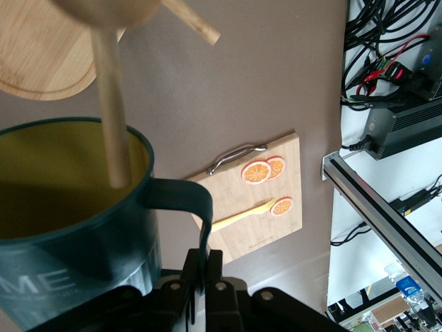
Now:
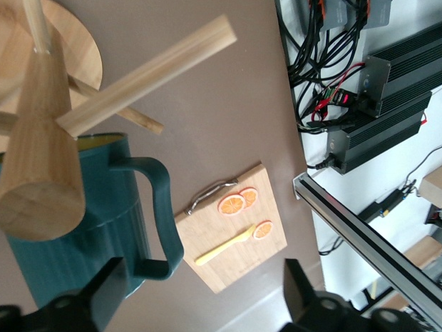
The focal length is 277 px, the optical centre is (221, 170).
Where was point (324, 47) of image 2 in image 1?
[392, 5]
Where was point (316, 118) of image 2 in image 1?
[361, 92]
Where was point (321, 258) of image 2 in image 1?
[331, 248]
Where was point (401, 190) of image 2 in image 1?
[428, 191]
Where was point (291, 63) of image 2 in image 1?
[351, 18]
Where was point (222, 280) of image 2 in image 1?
[231, 252]
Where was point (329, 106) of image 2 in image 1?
[379, 81]
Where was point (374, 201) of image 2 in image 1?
[398, 198]
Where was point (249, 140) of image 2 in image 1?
[288, 103]
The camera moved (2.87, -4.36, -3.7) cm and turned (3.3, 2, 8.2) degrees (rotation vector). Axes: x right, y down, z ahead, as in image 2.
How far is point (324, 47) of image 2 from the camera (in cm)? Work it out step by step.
Same point in image 1: (392, 5)
Lens distortion: small
Corrected for the turn = (392, 5) rotated by (-3.3, -2, -8.2) degrees = (351, 8)
Shift in y = 8 - 47 = -39 px
Pixels from centre = 8 - 170 = -162 px
Depth = (focal length × move down - pixels from centre × move ahead) / shift = (277 × (-4.36) - (-162) × (-3.7)) / (-39) = (-1207.72 - 599.4) / (-39) = -1807.12 / (-39) = 46.3 cm
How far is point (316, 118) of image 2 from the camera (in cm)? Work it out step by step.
Same point in image 1: (361, 92)
Lens distortion: small
Corrected for the turn = (361, 92) rotated by (-3.3, -2, -8.2) degrees = (336, 92)
Shift in y = 92 - 118 = -26 px
Pixels from centre = 92 - 170 = -78 px
Depth = (focal length × move down - pixels from centre × move ahead) / shift = (277 × (-4.36) - (-78) × (-3.7)) / (-26) = (-1207.72 - 288.6) / (-26) = -1496.32 / (-26) = 57.6 cm
